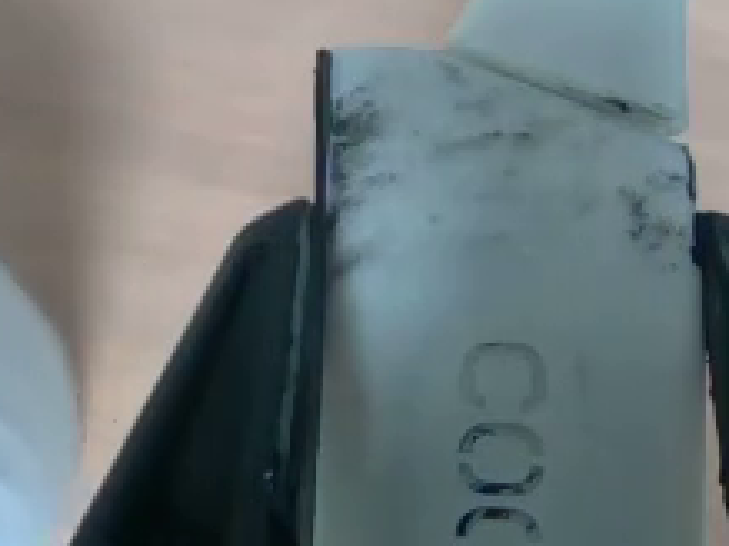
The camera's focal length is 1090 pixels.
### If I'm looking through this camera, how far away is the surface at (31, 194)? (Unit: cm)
42.9

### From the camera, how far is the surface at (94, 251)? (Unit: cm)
41.4

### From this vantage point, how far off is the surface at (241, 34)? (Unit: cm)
45.2

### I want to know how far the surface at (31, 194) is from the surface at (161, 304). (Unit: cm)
7.5

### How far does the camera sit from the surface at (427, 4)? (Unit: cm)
44.9

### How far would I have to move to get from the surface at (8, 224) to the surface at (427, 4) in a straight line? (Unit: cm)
18.8

